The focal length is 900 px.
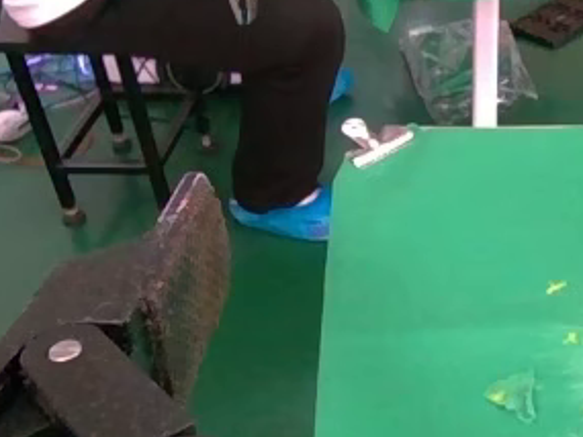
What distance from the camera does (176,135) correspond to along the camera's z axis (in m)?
1.991

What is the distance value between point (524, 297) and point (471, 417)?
0.123m

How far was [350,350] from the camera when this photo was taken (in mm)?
671

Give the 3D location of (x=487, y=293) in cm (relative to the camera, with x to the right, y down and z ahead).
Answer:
(15.7, 6.0, 70.0)

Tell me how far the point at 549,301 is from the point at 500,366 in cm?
7.8

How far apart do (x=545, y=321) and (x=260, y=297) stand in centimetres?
109.2

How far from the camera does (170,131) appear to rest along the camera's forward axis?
202.1 cm

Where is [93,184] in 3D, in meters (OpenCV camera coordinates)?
(-0.410, -0.076, 2.007)

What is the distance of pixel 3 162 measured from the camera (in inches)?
83.14

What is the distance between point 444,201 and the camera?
0.796 metres

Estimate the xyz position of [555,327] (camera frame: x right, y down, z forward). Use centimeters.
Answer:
(20.0, 8.4, 66.0)

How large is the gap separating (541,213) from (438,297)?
0.452ft

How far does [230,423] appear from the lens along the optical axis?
4.980 feet

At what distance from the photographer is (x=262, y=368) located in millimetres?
1593

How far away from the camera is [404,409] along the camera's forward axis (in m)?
0.623

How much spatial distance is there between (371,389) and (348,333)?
0.187 ft

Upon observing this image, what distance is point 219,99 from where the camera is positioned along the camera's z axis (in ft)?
7.459
